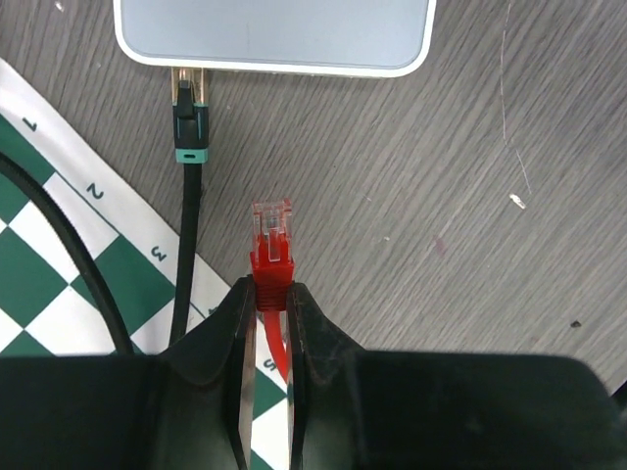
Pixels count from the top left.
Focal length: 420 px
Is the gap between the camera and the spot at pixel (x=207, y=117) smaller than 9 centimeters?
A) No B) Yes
A) No
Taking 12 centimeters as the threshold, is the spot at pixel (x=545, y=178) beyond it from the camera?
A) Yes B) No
A) Yes
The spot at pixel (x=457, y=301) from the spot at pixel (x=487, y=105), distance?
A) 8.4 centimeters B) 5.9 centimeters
A) 8.4 centimeters
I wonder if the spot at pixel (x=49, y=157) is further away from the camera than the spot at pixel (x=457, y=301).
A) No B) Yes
A) No
